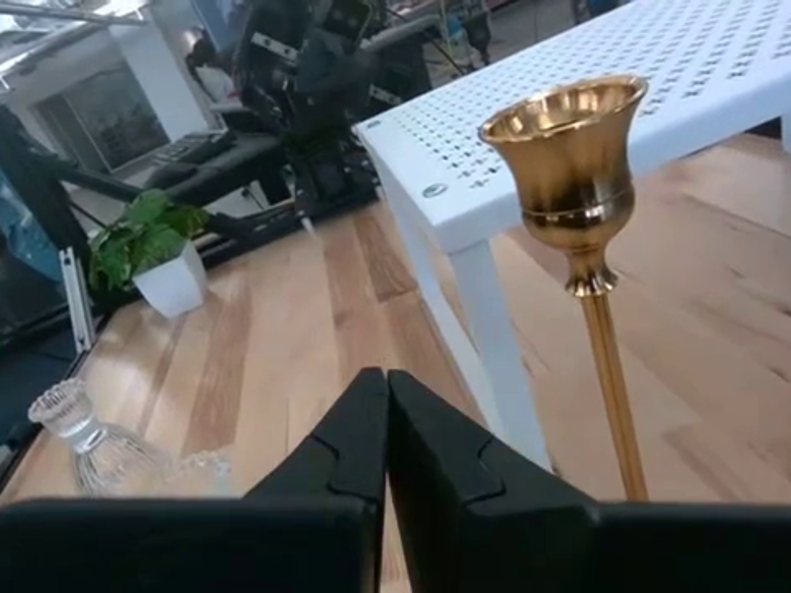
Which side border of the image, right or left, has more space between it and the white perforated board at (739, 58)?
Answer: left
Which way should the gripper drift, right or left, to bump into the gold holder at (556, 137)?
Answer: right
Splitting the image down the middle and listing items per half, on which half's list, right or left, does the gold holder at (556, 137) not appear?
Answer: left
